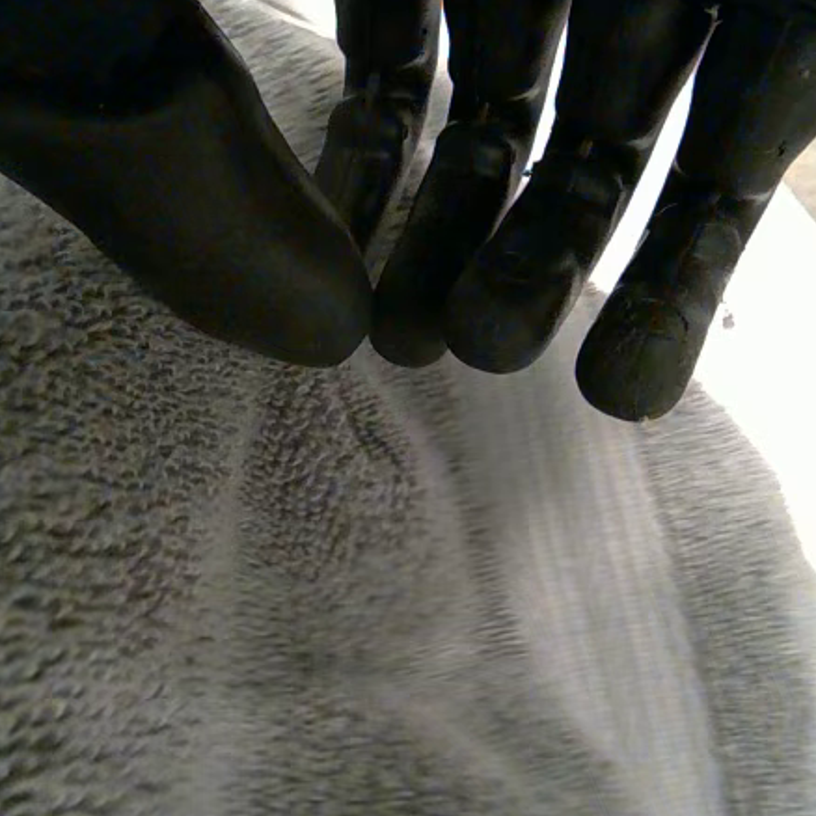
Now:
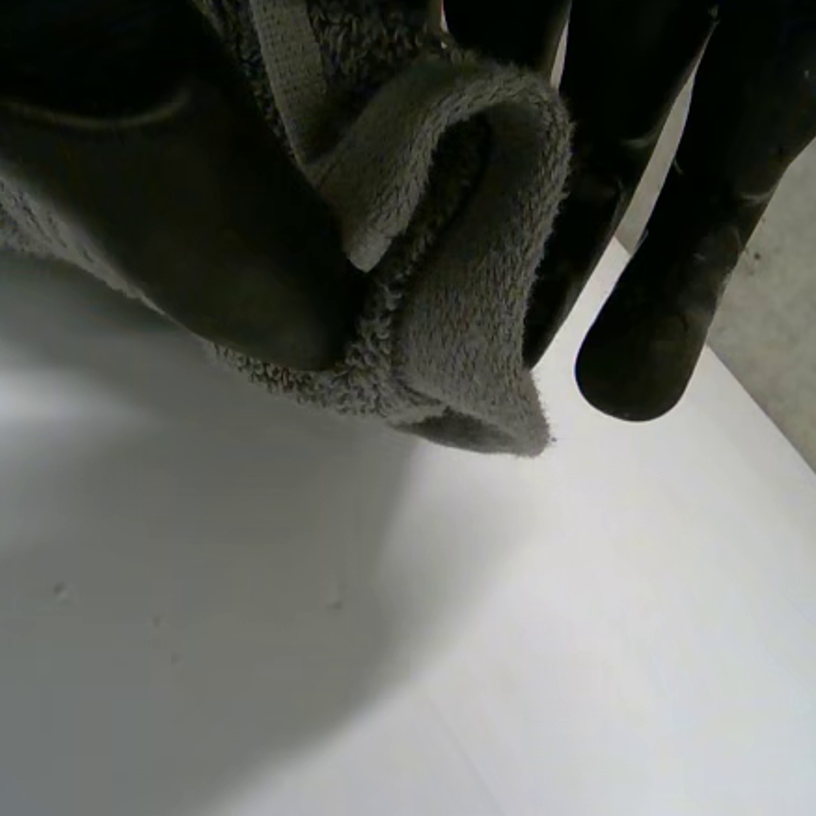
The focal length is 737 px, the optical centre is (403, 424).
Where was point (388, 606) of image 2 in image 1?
out of view
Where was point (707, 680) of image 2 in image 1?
out of view
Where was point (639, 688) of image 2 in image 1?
out of view
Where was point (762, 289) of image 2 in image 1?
out of view
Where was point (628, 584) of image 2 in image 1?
out of view
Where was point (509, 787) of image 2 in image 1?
out of view
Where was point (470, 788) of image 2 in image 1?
out of view
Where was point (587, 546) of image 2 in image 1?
out of view
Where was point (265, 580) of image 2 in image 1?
out of view
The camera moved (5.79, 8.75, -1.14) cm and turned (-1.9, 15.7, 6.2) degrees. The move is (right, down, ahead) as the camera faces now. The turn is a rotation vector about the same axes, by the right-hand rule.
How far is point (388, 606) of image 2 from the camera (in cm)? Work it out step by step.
In image 1: out of view, so can't triangulate
Estimated depth ≈ 18.3 cm
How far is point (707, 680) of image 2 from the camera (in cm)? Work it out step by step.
In image 1: out of view, so can't triangulate
Estimated depth ≈ 26.3 cm
